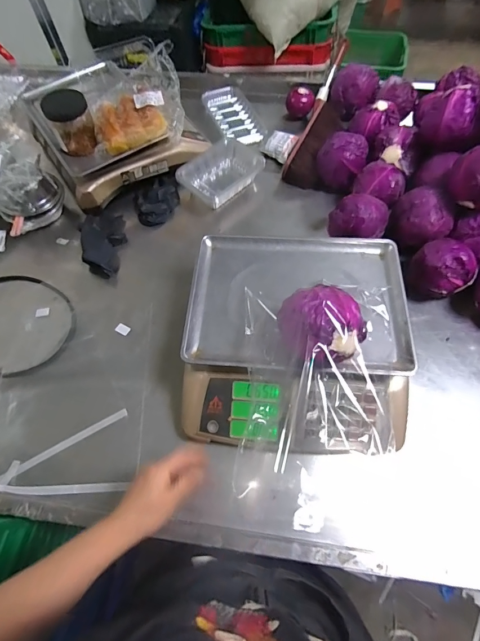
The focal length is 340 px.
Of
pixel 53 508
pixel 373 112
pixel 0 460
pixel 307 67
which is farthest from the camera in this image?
pixel 307 67

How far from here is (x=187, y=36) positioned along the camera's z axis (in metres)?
1.474

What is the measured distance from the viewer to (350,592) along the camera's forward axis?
3.370 ft

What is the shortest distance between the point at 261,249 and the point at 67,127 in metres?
0.493

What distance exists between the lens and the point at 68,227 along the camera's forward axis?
785 mm

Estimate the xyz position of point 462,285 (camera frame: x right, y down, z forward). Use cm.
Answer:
(39.6, -6.3, 60.6)

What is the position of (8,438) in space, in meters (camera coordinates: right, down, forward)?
(-0.376, 0.191, 0.553)

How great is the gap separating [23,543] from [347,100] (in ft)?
3.662

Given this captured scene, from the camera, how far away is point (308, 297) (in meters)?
0.434

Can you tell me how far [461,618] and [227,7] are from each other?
2.683 meters

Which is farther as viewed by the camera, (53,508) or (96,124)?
(96,124)

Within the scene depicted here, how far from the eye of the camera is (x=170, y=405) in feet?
1.884

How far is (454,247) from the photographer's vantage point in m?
0.593

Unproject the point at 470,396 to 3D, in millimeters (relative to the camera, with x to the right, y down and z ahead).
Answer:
(387, 128, 572)

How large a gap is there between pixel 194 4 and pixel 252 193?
123.8 centimetres

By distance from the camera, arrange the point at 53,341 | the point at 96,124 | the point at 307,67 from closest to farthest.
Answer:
the point at 53,341 < the point at 96,124 < the point at 307,67

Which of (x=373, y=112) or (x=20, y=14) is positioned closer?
(x=373, y=112)

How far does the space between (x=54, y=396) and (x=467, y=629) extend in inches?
52.57

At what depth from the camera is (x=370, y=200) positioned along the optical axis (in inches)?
25.04

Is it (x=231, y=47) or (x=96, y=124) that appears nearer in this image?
(x=96, y=124)

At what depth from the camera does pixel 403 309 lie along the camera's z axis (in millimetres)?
521

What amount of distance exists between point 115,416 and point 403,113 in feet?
3.181

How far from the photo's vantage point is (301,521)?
0.391 meters
